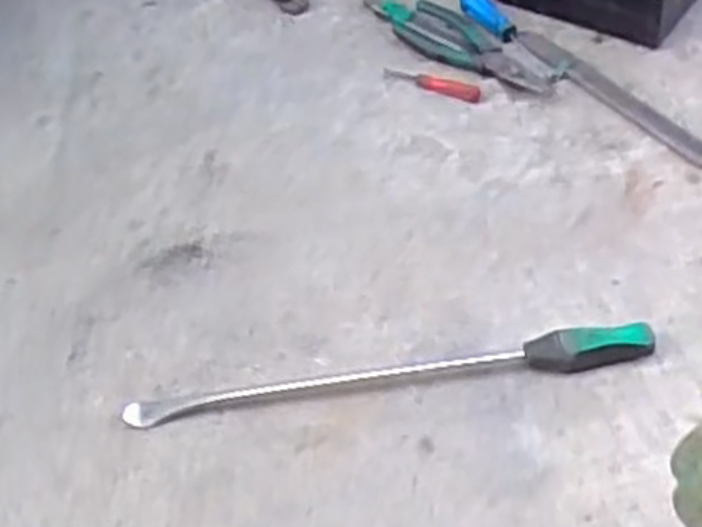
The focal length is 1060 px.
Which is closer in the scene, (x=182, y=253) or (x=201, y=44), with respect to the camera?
(x=182, y=253)

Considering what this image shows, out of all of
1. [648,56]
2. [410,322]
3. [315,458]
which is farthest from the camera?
[648,56]

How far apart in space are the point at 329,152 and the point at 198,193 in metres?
0.12

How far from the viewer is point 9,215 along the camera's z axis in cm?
89.6

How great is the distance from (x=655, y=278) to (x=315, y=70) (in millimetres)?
395

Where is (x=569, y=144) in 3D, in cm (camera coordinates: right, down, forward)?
(19.3, -10.5, 92.6)

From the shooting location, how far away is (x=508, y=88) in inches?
38.78

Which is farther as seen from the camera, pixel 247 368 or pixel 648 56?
pixel 648 56

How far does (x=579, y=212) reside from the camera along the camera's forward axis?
86.1 centimetres

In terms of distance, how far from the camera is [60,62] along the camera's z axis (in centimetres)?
104.1

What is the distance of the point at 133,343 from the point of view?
0.79 m

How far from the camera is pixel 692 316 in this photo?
77.9cm

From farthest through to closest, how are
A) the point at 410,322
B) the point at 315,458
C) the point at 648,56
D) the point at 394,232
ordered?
the point at 648,56 → the point at 394,232 → the point at 410,322 → the point at 315,458

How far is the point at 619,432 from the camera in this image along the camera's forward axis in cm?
71.8

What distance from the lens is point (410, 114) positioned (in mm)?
971

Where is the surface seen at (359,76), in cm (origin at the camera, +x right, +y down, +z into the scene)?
(0.8, -17.8, 101.0)

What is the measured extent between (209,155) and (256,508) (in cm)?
36.4

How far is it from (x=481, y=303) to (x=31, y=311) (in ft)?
1.13

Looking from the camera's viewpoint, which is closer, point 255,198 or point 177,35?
point 255,198

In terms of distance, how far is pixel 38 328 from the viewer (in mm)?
808

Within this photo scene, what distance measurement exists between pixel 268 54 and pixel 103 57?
160 millimetres

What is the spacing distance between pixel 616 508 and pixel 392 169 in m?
0.37

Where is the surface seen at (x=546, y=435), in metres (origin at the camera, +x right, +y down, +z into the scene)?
(0.133, 0.117, 0.714)
